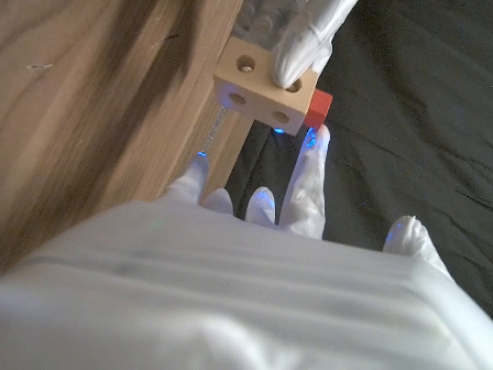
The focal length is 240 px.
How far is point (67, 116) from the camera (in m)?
0.15
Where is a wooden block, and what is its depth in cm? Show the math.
Pixel: (250, 94)
Edges: (217, 66), (308, 105)
Span in the image = sqrt((308 - 217)^2 + (105 - 66)^2) = 99 px
True span: about 6.3 cm
Distance = focal length * true span / span in the image = 240 * 6.3 / 99 = 15.3 cm
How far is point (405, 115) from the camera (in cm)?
71.7
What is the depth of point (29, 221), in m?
0.15
